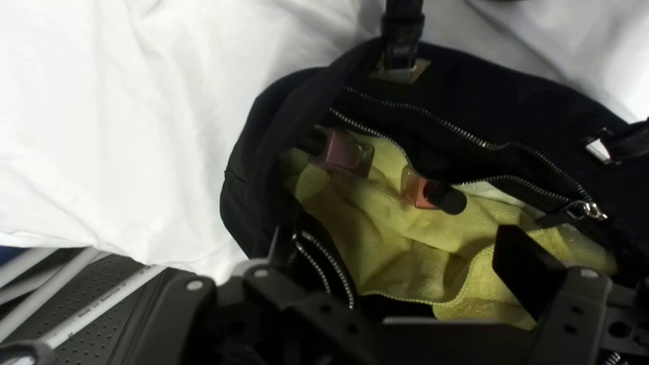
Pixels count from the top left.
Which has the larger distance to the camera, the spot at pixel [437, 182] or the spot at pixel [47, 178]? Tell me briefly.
It's the spot at pixel [47, 178].
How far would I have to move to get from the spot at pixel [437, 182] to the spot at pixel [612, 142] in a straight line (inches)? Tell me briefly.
Roughly 4.0 in in a straight line.
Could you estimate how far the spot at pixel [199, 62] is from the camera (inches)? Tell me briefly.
Somewhere near 11.5 in.
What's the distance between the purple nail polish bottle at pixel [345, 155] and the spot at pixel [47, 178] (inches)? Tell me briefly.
Roughly 11.6 in in a straight line.
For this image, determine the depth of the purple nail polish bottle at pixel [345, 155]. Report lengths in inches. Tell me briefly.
Roughly 10.9 in.
